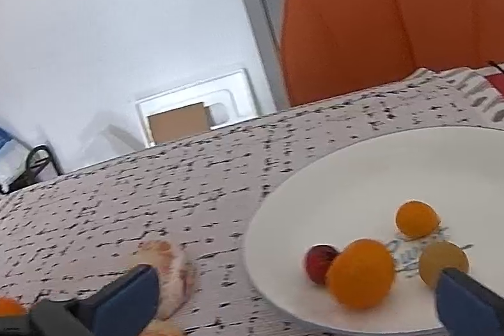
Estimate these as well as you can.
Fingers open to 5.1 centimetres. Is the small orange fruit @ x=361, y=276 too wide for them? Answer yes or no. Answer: No
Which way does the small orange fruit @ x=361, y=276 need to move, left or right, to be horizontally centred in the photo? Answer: left
